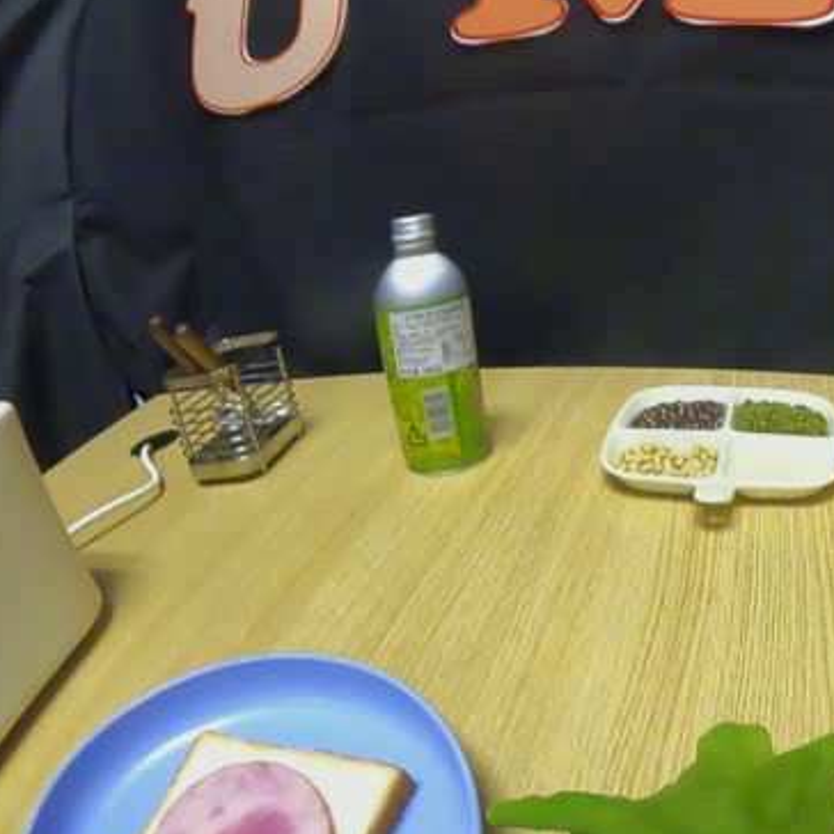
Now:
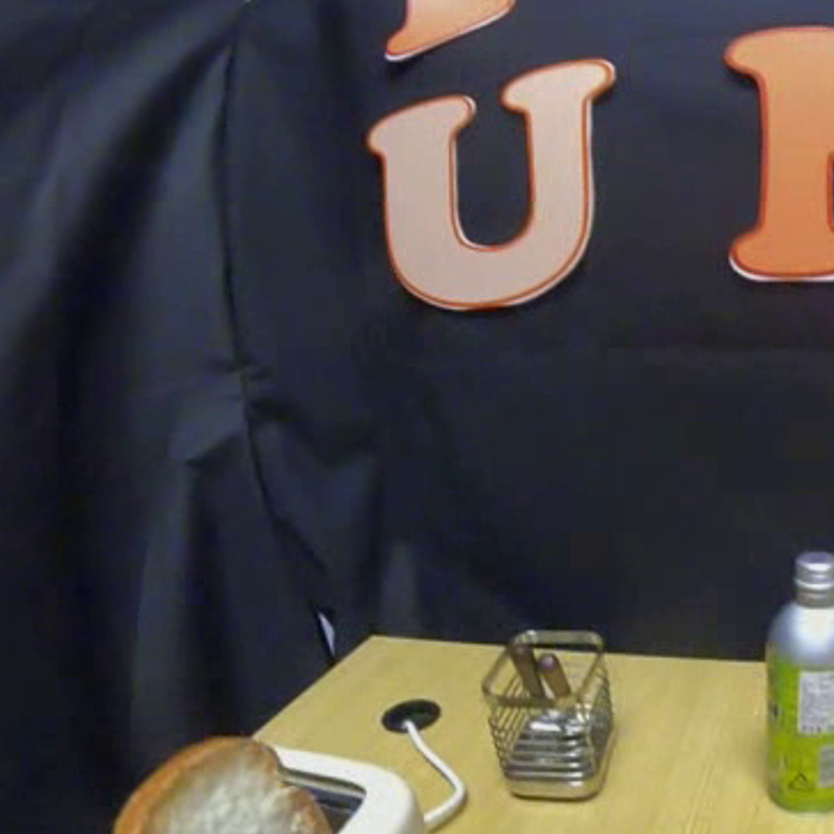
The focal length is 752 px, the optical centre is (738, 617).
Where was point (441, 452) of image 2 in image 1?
[230, 238]
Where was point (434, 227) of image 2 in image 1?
[226, 56]
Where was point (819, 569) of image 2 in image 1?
[410, 221]
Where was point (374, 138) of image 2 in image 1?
[190, 2]
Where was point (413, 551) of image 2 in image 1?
[213, 334]
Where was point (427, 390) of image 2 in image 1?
[220, 186]
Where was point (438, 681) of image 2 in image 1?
[193, 426]
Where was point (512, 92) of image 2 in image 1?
out of view
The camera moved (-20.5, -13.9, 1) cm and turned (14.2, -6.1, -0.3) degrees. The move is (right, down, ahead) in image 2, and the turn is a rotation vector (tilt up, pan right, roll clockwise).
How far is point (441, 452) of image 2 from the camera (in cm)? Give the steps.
Match in image 1: (230, 238)
Lens distortion: too large to triangulate
Depth: about 83.9 cm
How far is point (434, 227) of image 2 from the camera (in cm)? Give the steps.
Match in image 1: (226, 56)
Lens distortion: too large to triangulate
Depth: about 68.2 cm
